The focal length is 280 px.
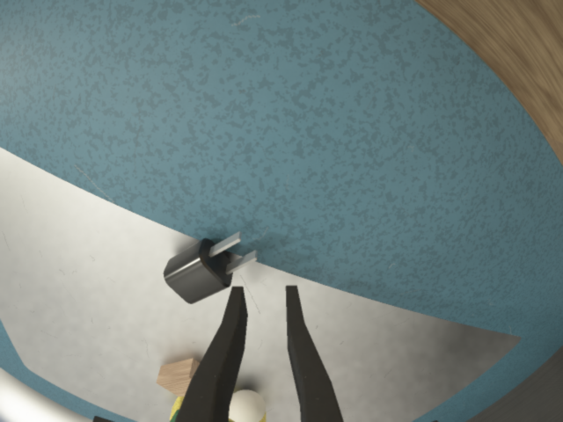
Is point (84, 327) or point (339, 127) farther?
point (84, 327)

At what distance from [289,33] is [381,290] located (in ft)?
0.482

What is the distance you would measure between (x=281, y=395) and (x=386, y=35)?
28.3cm

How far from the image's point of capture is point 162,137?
0.364 feet

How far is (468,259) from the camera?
0.495 feet

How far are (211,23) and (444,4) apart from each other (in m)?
0.469

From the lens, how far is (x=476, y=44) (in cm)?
37.3

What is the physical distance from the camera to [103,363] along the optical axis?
0.204 metres

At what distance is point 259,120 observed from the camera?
4.32 inches

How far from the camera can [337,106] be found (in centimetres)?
10.8

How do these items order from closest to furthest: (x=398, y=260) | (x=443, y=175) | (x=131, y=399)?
(x=443, y=175), (x=398, y=260), (x=131, y=399)

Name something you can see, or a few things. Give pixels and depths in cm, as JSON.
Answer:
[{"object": "bulb", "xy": [246, 406], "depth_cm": 19.0}, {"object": "charger", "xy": [204, 269], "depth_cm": 12.0}, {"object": "block", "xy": [177, 375], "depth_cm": 17.9}]

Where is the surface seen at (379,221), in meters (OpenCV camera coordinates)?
(0.050, 0.005, 0.134)

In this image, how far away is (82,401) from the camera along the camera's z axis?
277 mm

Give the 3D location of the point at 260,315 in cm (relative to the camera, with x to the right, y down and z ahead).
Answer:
(-1.3, 6.5, 16.4)

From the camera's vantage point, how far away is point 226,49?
95 mm

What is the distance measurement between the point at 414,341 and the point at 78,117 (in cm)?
26.9

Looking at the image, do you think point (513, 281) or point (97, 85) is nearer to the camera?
point (97, 85)
